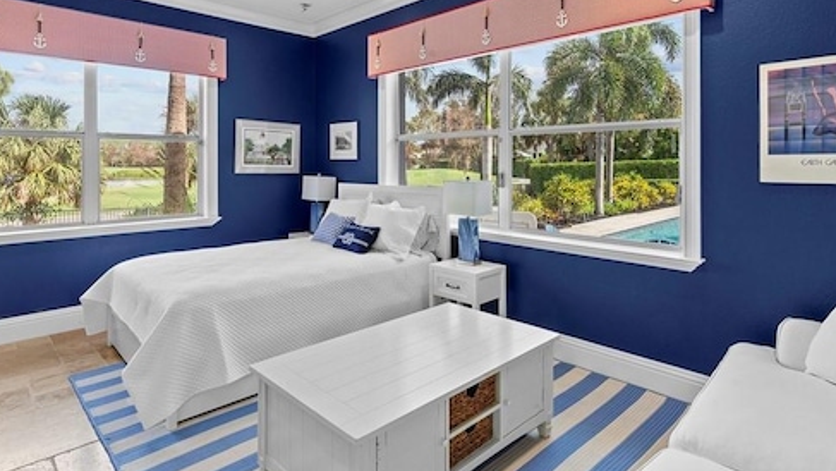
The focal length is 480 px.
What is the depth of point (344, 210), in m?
3.951
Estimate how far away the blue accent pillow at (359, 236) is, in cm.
352.3
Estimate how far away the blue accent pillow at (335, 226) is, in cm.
379.9
